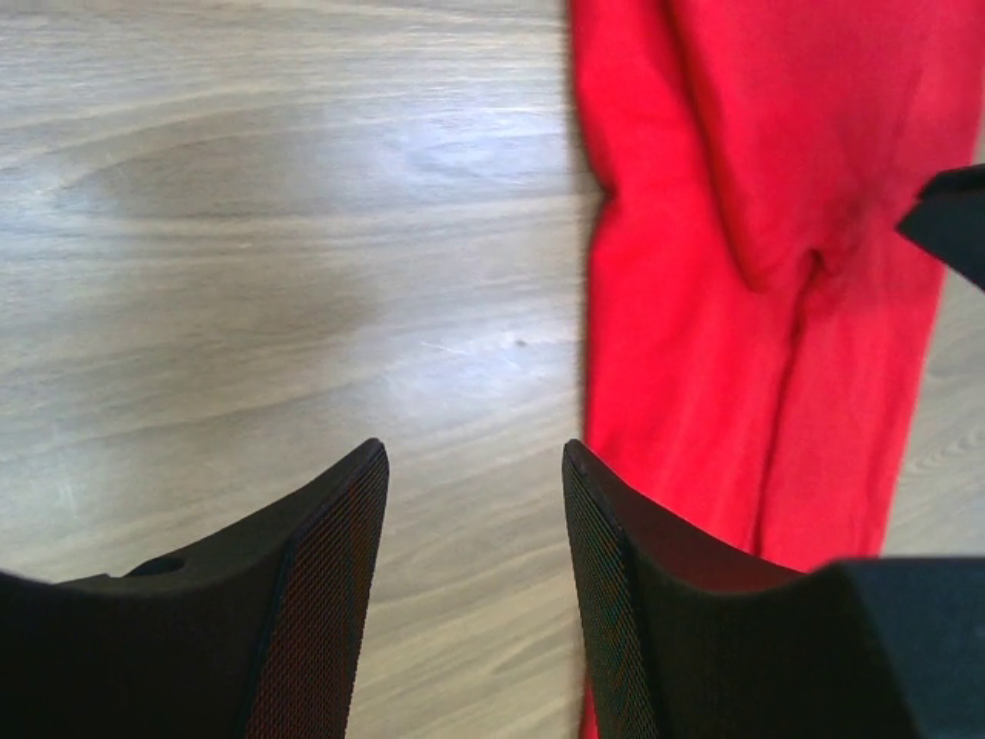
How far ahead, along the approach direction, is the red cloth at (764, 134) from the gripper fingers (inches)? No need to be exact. 6 inches in the pointing direction.
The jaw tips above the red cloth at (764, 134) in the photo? No.
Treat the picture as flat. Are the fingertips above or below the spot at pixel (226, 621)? The fingertips appear above the spot at pixel (226, 621) in the picture.
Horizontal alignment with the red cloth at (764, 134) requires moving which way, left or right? Confirmed: right.
